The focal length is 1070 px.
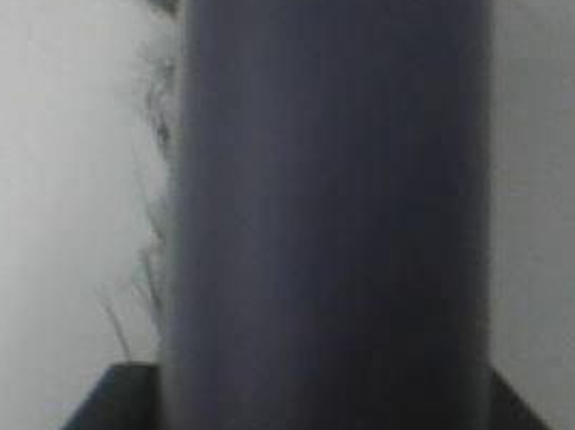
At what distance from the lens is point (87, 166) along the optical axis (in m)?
0.18

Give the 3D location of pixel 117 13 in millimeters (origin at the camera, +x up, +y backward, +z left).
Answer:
(34, -180, 29)

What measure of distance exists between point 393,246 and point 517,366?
109 millimetres

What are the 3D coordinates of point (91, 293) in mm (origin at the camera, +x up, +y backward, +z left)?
(-13, -183, 33)

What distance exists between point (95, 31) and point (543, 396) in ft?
0.33

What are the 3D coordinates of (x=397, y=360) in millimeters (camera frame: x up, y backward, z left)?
(-12, -88, -9)

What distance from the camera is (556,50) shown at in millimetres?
185

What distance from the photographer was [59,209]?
0.18 meters

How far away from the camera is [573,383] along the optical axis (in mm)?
190

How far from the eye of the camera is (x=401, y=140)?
88 mm

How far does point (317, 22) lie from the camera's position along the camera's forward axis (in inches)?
3.47

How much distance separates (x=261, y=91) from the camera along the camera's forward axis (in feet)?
0.29

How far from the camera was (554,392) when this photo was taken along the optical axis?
0.622 feet

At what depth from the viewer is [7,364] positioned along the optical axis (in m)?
0.18
